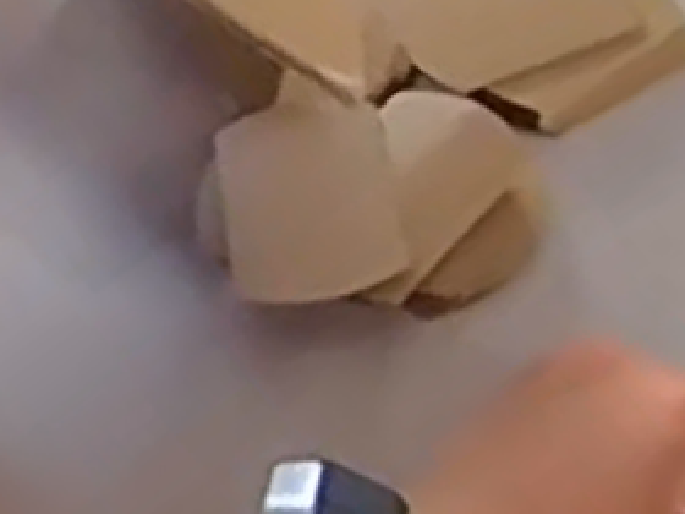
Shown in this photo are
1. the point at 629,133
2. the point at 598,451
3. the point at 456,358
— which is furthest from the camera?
the point at 629,133

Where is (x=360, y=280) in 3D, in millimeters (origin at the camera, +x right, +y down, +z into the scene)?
(6, 8, 598)

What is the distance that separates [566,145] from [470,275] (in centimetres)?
7.9

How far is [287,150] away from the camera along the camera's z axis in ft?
2.086

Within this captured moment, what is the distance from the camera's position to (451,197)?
621 mm

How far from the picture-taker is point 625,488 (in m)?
0.469

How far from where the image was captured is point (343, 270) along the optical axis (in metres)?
0.600

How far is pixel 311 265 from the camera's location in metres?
0.604

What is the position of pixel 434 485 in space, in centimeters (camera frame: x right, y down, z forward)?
(2.4, 6.0, 47.4)

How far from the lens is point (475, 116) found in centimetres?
64.8

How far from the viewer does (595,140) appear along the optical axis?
658 mm

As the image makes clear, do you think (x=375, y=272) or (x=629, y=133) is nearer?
(x=375, y=272)

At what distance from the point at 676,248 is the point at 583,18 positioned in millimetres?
110

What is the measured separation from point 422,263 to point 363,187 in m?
0.040

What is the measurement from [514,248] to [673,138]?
0.084 meters

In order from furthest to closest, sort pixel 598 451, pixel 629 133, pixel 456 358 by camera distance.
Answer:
pixel 629 133 > pixel 456 358 > pixel 598 451

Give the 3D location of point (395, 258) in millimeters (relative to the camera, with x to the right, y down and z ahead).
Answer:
(18, 0, 600)

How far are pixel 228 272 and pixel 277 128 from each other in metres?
0.062

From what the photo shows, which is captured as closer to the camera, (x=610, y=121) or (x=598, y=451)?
(x=598, y=451)

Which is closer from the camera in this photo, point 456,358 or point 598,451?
point 598,451

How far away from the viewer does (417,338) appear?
1.981 ft

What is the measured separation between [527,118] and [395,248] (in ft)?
0.315

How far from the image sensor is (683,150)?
65.5cm
